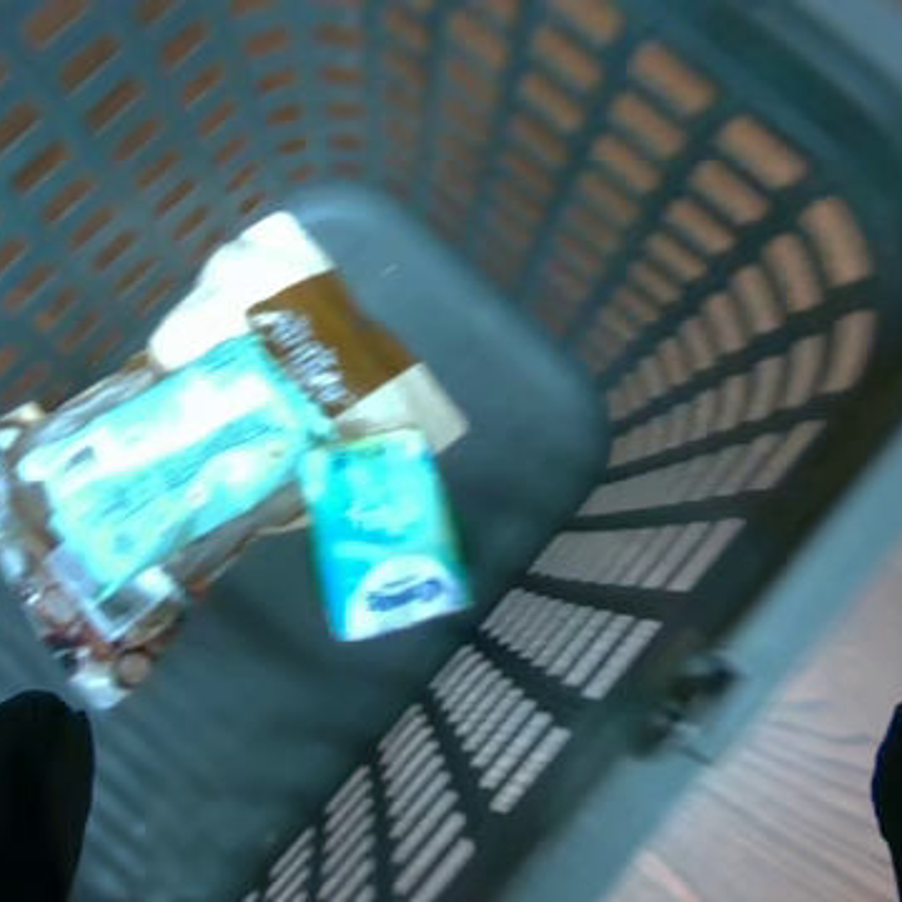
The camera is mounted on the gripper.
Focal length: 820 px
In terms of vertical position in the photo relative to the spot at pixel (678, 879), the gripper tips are further up.
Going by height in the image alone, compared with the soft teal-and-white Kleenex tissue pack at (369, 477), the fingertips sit lower.
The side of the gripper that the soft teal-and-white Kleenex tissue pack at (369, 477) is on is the left.
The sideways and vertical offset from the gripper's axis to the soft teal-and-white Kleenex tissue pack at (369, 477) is 1.5 inches to the left and 2.9 inches down.
